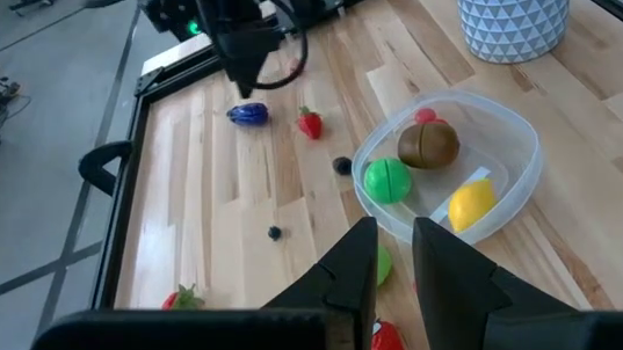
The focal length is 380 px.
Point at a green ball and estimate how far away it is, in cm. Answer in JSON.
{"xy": [389, 174], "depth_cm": 37.5}
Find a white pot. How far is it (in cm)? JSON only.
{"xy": [515, 0], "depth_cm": 40.5}
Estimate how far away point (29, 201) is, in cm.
230.4
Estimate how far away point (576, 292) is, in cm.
30.9
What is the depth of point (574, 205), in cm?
34.9
